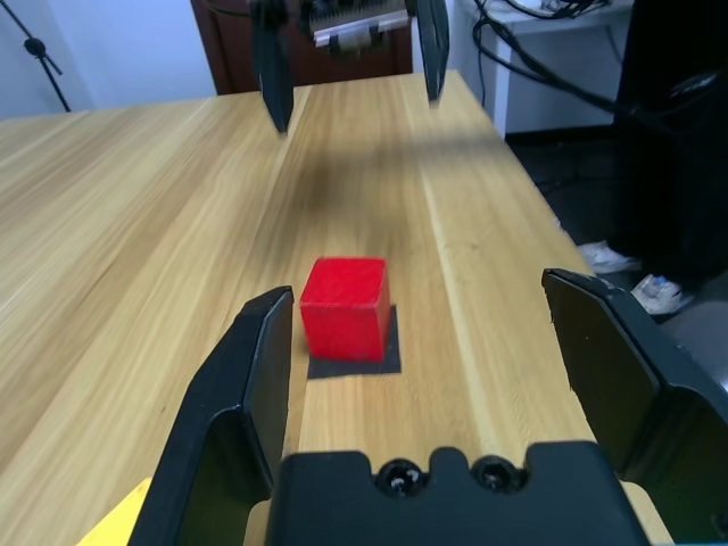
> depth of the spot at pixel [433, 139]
From the lens, the spot at pixel [433, 139] is about 18.4in away.
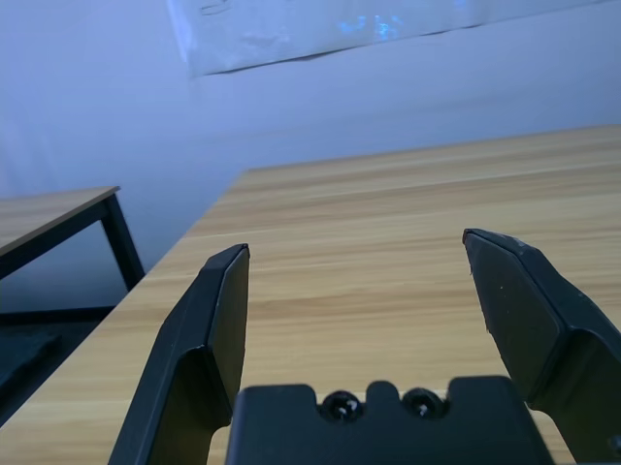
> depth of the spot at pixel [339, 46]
From the lens, the spot at pixel [339, 46] is about 42.8in away.
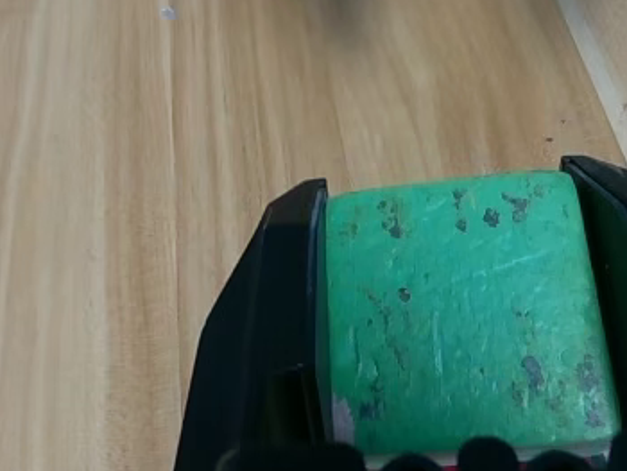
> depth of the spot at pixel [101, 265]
From the lens, the spot at pixel [101, 265] is about 8.9in away.
